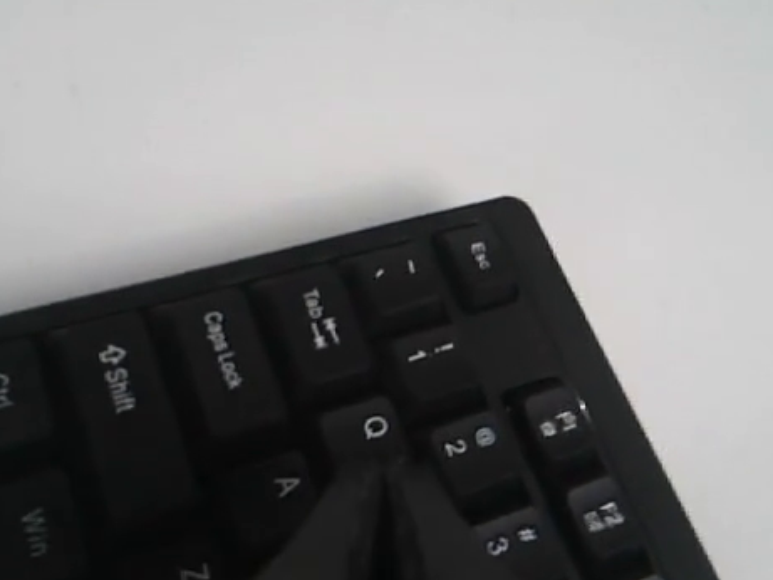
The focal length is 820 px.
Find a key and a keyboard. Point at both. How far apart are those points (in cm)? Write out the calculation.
Key: at (113, 383), depth ≈ 14.3 cm
Keyboard: at (72, 475), depth ≈ 13.7 cm
Gap across the image ≈ 1.6 cm
Depth gap = 14.3 - 13.7 = 0.6 cm
Total distance = √(gap across the image² + depth gap²) = √(1.6² + 0.6²) = 1.7 cm
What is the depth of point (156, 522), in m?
0.136
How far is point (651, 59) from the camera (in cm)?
24.1
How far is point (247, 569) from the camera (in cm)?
13.7
